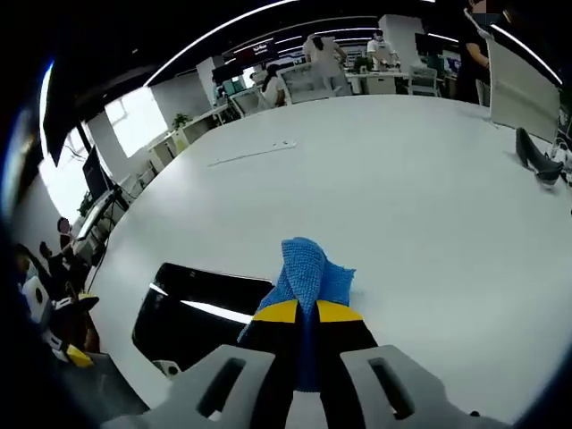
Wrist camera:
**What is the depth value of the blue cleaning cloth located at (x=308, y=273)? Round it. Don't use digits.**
Eleven centimetres.

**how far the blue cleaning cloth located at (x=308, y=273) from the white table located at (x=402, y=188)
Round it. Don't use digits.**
Twenty-two centimetres.

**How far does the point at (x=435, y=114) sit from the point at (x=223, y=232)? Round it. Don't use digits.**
Seventy-two centimetres.

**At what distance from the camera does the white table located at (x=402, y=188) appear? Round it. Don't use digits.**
Twenty-five centimetres.

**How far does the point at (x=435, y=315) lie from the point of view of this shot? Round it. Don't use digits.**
Twelve centimetres.

